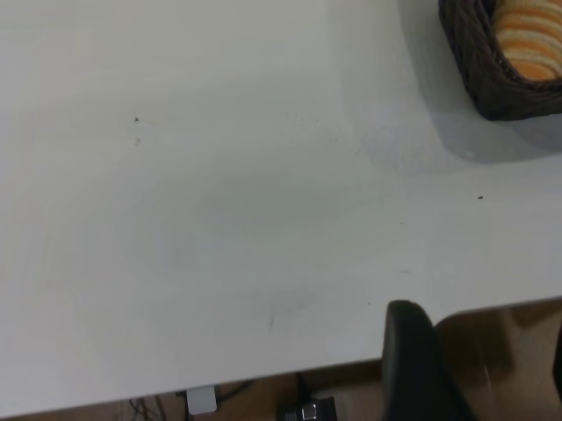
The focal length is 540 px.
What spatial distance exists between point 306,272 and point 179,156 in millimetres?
148

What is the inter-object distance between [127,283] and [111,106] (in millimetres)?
162

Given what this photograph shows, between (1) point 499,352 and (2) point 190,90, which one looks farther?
(1) point 499,352

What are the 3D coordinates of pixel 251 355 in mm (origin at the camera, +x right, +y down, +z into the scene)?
(-26, 104, 404)

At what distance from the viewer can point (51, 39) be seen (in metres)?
0.501

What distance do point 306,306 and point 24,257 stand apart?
22.7 cm

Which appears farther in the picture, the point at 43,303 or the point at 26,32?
the point at 26,32

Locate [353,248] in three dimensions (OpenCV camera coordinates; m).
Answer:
(0.053, 0.025, 0.430)

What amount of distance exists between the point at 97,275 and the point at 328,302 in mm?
183

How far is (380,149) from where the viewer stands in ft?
1.506

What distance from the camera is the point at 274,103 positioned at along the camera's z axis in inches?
18.71

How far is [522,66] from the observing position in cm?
41.3

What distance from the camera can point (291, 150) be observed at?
0.460 metres

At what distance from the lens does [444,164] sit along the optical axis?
0.454 meters

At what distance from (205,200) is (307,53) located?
0.551ft

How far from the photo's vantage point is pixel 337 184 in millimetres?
449

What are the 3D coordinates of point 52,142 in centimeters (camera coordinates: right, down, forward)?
(-20.1, -6.4, 46.5)

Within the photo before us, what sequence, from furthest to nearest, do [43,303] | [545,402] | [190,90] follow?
[545,402]
[190,90]
[43,303]

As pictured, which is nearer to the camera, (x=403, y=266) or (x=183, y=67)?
(x=403, y=266)

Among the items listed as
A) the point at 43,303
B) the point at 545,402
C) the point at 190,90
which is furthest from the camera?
the point at 545,402

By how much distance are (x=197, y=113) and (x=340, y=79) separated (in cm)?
13.1

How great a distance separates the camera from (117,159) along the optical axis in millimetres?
459

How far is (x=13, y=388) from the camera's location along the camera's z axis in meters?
0.400
